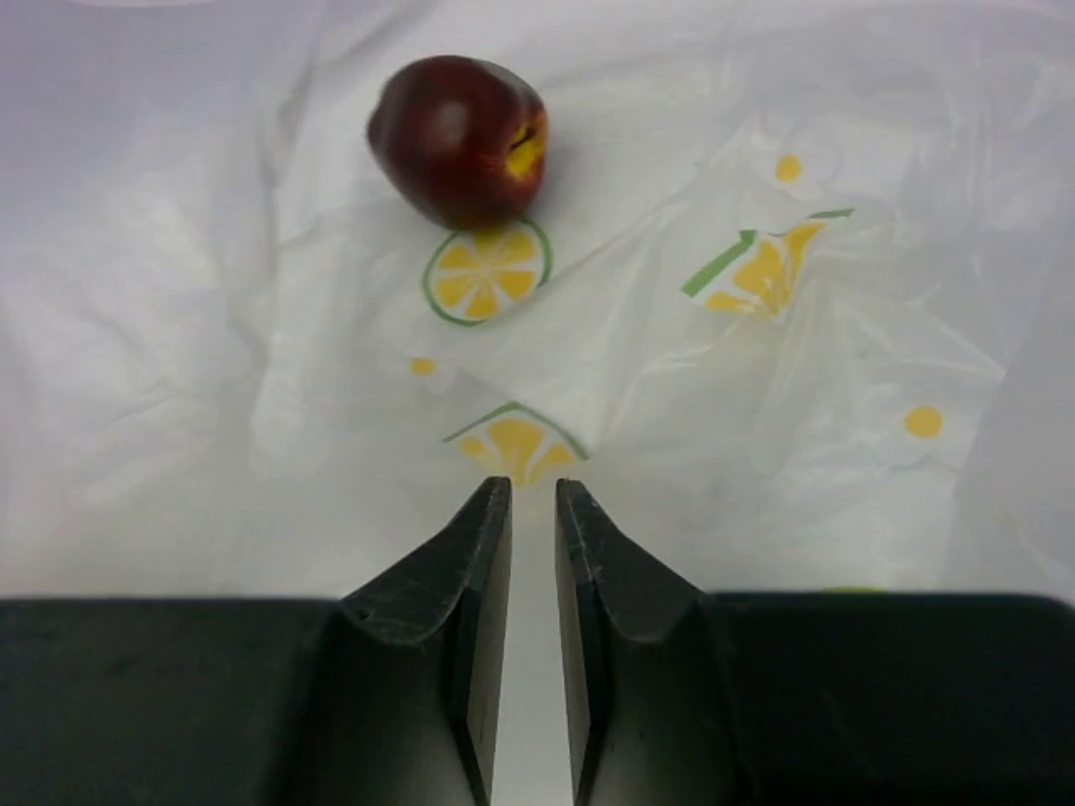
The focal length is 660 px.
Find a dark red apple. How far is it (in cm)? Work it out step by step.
Pixel: (457, 133)
Endpoints: (379, 102), (542, 179)
Size in pixels = √((542 − 379)² + (179 − 102)²) = 180 px
Physical size ≈ 7.7 cm
Depth = focal length × physical size ÷ size in pixels = 660 × 7.7 ÷ 180 = 28.2 cm
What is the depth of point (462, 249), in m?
0.32
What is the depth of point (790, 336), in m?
0.26
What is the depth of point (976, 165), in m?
0.26
